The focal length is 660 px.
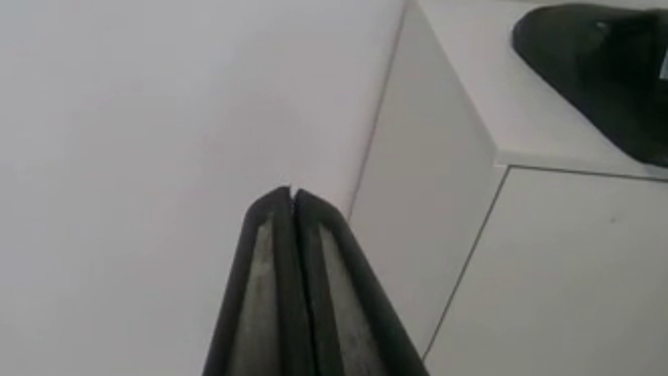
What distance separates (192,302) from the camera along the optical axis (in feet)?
1.772

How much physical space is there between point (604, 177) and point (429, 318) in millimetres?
102

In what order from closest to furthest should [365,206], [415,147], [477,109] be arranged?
[477,109] < [415,147] < [365,206]

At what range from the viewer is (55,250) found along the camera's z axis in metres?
0.488

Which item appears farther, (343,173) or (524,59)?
(343,173)

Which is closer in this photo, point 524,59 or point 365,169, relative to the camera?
point 524,59

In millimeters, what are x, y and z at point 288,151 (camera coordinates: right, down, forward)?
(-33, -25, 465)

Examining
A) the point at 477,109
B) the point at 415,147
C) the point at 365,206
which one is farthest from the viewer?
the point at 365,206

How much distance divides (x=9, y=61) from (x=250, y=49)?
154 millimetres

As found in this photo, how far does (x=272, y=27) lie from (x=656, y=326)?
0.875 ft

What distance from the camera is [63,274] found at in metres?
0.504

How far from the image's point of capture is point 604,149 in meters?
0.271

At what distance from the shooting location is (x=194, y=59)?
0.417 meters

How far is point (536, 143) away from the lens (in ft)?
0.864

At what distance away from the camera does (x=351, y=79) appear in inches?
17.30

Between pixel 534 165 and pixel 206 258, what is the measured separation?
0.315 meters

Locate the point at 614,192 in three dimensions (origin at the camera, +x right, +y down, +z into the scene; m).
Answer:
(0.108, 0.002, 0.274)

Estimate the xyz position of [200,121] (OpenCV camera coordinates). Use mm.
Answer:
(-92, -45, 443)

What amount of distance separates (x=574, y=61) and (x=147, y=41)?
0.801 ft

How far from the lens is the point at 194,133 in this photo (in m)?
0.447

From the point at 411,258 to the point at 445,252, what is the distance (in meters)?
0.051

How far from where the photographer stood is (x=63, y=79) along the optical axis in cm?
41.1

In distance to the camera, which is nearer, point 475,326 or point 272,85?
point 475,326
